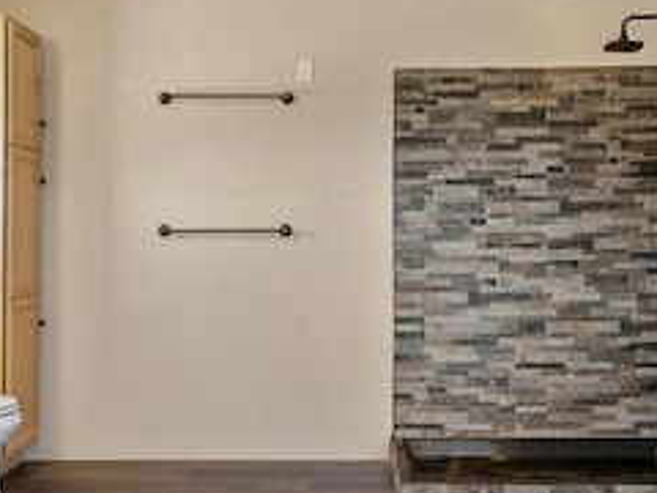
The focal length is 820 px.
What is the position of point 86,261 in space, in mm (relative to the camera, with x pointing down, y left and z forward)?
(68, 1193, 4104)

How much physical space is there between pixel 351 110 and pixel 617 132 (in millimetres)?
1332

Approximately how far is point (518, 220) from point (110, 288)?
2055 millimetres

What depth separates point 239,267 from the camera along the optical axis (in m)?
4.10

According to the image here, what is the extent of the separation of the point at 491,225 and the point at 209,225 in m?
1.40

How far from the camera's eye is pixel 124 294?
13.5ft

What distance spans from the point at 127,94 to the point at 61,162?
1.54 feet

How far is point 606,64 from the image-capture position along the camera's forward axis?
4011 mm

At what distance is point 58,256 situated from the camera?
4.10 m

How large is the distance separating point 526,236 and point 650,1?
1.33 meters

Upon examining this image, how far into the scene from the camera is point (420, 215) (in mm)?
4052

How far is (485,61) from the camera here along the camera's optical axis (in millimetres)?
4041

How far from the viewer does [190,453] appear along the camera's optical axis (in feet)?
13.5

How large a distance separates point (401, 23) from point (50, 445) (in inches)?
107

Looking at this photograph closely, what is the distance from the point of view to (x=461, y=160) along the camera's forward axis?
159 inches

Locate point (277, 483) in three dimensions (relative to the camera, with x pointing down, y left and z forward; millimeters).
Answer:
(1064, 221, 3742)

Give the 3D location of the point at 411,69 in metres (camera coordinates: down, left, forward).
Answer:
(-0.89, -0.42, 4.05)

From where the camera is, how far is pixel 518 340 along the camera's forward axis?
405cm
